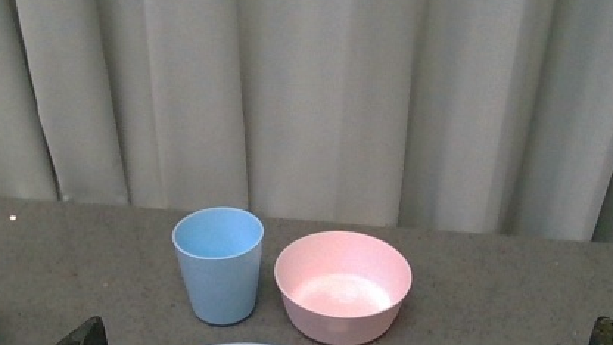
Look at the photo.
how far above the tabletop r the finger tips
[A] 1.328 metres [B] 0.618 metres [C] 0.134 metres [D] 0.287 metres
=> [D] 0.287 metres
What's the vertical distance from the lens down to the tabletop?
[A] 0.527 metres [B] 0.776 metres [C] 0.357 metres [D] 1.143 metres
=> [C] 0.357 metres
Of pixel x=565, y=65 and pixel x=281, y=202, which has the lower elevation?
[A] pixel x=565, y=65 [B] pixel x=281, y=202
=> [B] pixel x=281, y=202
